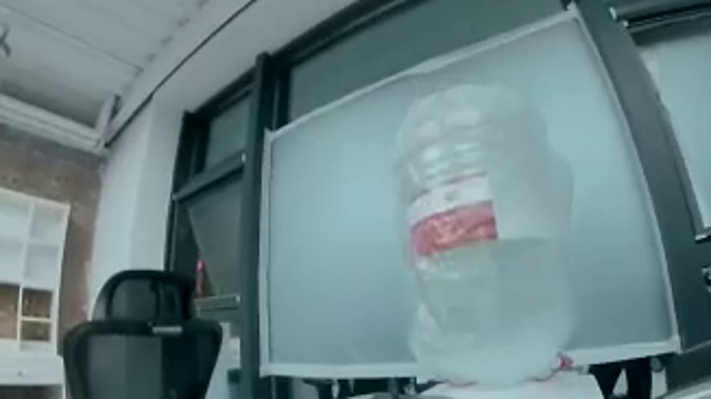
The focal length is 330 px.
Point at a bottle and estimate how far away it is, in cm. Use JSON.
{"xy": [483, 184], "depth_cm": 43.6}
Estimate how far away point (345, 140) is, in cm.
143.2
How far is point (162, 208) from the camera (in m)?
1.979
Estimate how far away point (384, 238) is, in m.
1.258
